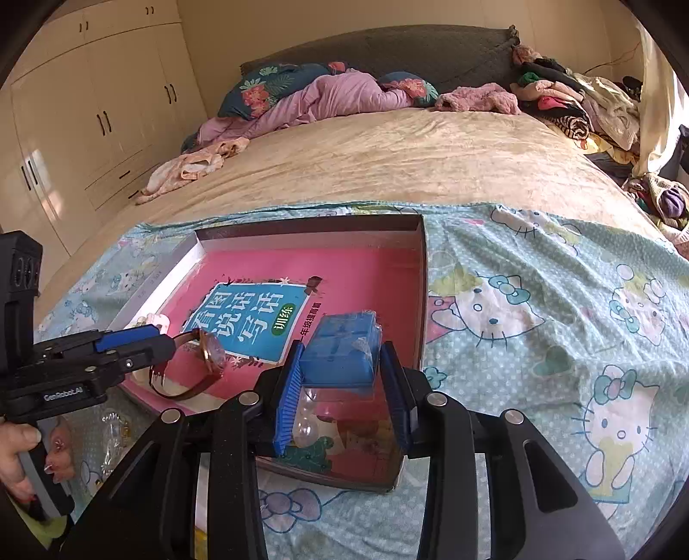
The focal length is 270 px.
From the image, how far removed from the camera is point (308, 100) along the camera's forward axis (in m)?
1.136

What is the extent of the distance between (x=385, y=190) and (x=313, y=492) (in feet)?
1.252

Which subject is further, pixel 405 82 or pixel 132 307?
pixel 405 82

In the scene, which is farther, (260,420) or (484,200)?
(484,200)

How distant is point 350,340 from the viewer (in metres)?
0.116

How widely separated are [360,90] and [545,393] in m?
1.411

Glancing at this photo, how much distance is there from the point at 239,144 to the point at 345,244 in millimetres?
997

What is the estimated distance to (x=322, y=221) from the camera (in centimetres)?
27.5

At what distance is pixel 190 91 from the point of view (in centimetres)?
188.7

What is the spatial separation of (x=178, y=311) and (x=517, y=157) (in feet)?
2.240

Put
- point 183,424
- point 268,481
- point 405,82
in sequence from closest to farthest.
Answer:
point 183,424 → point 268,481 → point 405,82

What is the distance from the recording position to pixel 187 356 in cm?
20.6

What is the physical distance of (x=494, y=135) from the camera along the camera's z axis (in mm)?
600

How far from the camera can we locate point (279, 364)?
0.187m

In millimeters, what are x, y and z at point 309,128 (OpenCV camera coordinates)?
(-147, -696, 1039)

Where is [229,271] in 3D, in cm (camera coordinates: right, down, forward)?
(-13.4, -1.4, 29.5)

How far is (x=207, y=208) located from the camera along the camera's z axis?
0.493 metres
